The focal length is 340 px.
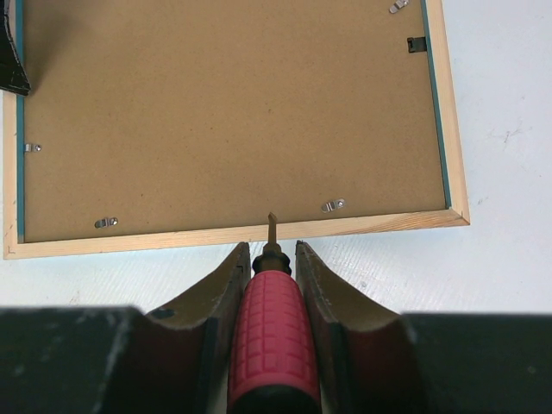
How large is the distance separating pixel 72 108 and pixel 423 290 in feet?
1.269

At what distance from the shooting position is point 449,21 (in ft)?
1.059

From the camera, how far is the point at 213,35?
33.7cm

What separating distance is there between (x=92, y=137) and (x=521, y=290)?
16.88 inches

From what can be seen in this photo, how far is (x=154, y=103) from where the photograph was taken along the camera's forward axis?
336 millimetres

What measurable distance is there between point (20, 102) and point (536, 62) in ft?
1.674

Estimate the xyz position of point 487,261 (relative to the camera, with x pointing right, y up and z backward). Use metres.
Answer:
(0.188, -0.045, -0.298)

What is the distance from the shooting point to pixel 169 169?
32.8 cm

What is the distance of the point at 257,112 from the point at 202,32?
104 mm

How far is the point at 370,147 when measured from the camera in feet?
1.034

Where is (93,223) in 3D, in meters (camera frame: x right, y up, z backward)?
(-0.180, -0.012, -0.329)

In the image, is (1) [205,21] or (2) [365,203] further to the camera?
(1) [205,21]

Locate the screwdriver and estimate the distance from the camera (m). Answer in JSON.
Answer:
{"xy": [272, 337], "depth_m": 0.090}

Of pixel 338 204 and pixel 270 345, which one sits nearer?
pixel 270 345

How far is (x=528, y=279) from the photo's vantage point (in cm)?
29.3

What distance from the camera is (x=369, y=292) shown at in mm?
304

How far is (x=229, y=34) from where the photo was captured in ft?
1.103

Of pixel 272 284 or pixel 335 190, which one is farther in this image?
pixel 335 190
